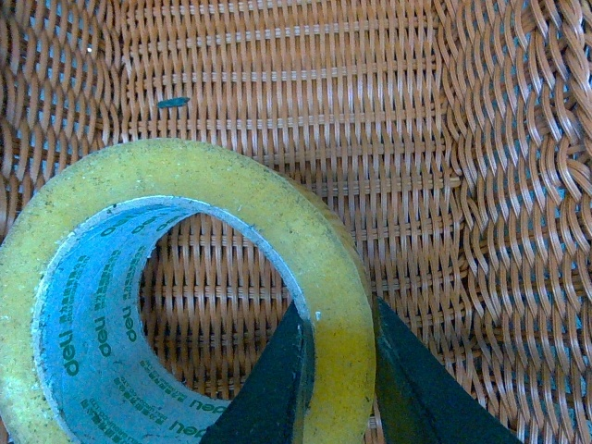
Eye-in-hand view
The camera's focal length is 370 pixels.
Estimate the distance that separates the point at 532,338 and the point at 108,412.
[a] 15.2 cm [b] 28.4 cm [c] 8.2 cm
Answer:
[a]
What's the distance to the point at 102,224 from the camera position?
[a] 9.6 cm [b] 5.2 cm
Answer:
[a]
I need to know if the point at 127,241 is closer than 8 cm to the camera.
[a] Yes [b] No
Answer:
[b]
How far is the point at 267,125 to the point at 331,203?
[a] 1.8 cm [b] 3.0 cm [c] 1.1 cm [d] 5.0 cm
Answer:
[d]
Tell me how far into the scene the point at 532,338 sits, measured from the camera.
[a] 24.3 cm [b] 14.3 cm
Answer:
[b]
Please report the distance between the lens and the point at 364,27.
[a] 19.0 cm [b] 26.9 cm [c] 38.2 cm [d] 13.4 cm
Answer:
[a]
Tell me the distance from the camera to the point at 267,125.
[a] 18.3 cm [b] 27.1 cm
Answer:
[a]
